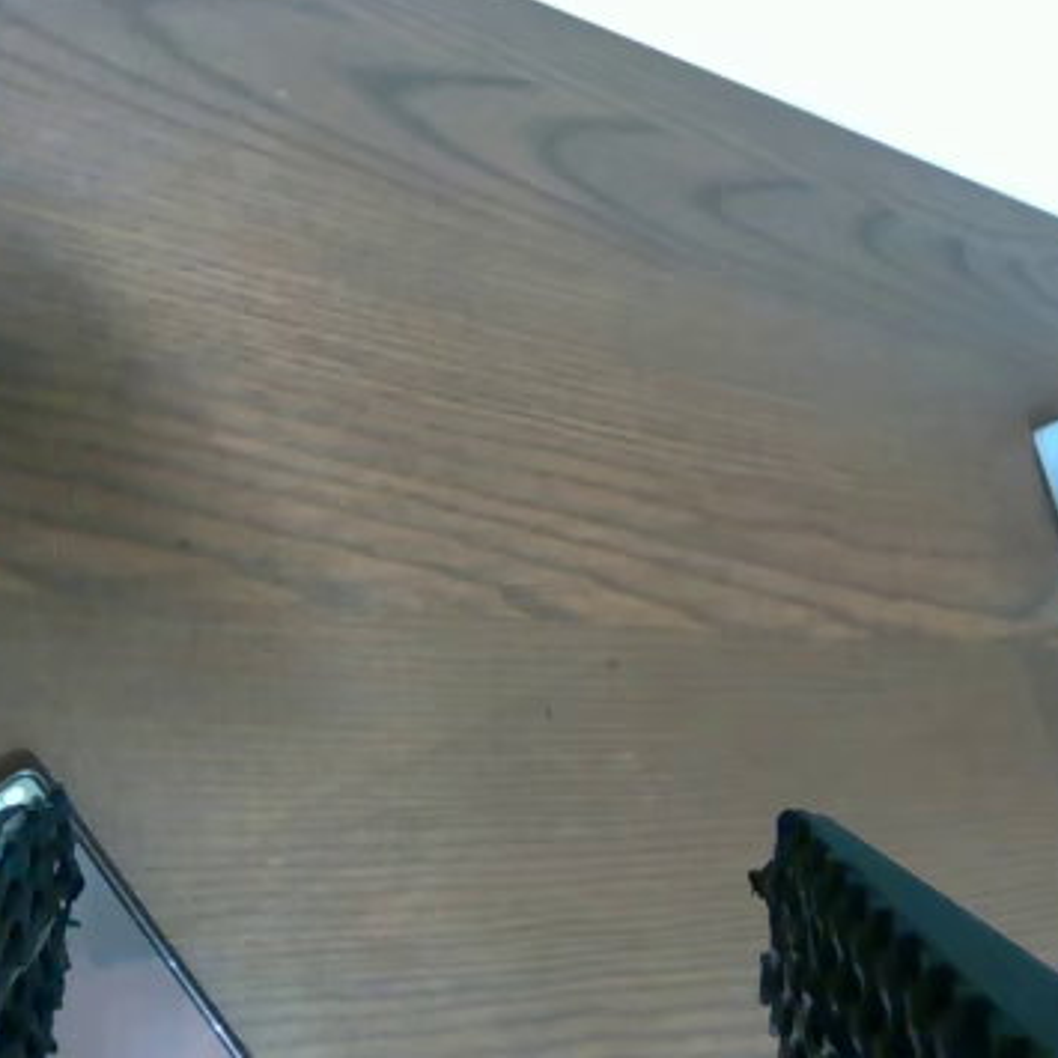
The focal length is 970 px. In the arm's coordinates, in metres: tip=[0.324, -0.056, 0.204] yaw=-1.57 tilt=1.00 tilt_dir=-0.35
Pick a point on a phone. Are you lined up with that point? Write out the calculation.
Phone: pixel (141, 1011)
Where the gripper would land if it went straight down: (71, 940)
Error right in the picture ≈ 0.022 m
Error up in the picture ≈ -0.017 m
Picture right, in the arm's axes = (cos(yaw), sin(yaw)) = (cos(-1.57), sin(-1.57)) = (0.001, -1.000)
Picture up, in the arm's axes = (-sin(yaw), cos(yaw)) = (1.000, 0.001)
Move = error right · picture right + error up · picture up = 0.022 · (0.001, -1.000) + (-0.017) · (1.000, 0.001) = (-0.017, -0.022) m
Target = tip + move = (0.324, -0.056) + (-0.017, -0.022) = (0.307, -0.078) m
Distance to move = √((-0.017)² + (-0.022)²) = 0.028 m
Lined up (within 0.02 m)? 0.028 ≥ 0.02, so no
